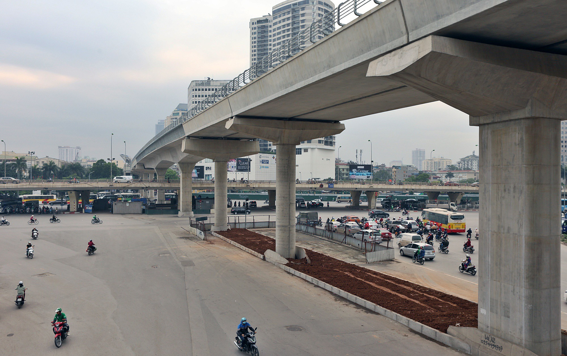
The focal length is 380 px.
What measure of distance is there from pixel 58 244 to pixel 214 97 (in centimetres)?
1896

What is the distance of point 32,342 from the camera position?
13.2 m

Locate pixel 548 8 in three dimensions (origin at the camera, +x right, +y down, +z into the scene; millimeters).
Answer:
(5995, -3822, 8625)

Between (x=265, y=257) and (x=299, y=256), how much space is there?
99.3 inches

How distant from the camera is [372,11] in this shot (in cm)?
1295

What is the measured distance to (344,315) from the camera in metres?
16.0

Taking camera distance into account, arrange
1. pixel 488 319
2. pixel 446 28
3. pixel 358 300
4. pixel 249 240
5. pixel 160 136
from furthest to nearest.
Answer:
pixel 160 136, pixel 249 240, pixel 358 300, pixel 488 319, pixel 446 28

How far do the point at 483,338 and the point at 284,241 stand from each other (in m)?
16.7

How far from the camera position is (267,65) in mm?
23250

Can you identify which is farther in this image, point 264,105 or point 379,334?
point 264,105

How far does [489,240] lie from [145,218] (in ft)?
181

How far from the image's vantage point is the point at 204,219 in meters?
43.4

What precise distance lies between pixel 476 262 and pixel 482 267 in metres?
16.3

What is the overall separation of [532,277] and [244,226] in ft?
123

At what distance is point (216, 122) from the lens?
106ft

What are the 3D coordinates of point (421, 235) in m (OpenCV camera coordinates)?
(14.08, 5.82, 39.00)

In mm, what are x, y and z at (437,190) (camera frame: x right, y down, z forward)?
(32232, 2664, 79750)

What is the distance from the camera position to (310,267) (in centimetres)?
2458

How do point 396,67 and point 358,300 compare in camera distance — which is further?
point 358,300

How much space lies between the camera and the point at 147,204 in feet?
247

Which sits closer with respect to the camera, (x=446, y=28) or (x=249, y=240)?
(x=446, y=28)

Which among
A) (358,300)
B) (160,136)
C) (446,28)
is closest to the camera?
(446,28)

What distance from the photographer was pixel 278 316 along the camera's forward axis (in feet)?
51.5
